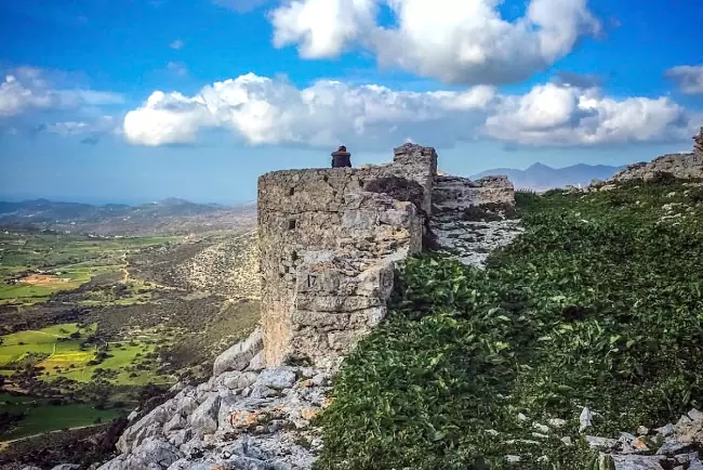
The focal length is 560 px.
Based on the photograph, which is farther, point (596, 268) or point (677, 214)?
point (677, 214)

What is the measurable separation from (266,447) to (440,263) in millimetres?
5648

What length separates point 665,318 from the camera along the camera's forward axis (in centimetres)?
859

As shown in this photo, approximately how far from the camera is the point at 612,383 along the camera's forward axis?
7266 millimetres

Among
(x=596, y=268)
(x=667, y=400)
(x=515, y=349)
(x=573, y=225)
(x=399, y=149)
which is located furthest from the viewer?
(x=399, y=149)

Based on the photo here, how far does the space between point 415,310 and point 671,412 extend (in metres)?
4.02

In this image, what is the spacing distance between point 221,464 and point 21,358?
48231mm

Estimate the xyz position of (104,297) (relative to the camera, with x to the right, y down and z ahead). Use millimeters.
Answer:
(-29287, 7370, 66688)

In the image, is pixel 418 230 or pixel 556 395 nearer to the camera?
pixel 556 395

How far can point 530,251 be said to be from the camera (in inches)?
498

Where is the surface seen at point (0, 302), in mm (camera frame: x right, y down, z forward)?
(-39993, 7703, 64125)

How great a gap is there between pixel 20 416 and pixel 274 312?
82.1ft

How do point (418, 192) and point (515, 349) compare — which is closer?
point (515, 349)

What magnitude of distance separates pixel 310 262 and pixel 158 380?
32.3 m

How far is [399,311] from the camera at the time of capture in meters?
9.27

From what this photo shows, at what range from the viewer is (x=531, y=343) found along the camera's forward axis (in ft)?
28.3

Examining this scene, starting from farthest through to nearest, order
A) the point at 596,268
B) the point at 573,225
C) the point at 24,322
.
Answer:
the point at 24,322, the point at 573,225, the point at 596,268

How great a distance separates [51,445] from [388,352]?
72.8ft

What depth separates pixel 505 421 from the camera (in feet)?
21.5

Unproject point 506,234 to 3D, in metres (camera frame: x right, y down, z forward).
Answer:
(4.06, -0.01, 14.73)

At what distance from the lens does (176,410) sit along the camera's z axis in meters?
13.2

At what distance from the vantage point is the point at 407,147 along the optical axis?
57.4 feet

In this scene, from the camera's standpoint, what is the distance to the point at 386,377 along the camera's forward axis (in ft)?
23.6
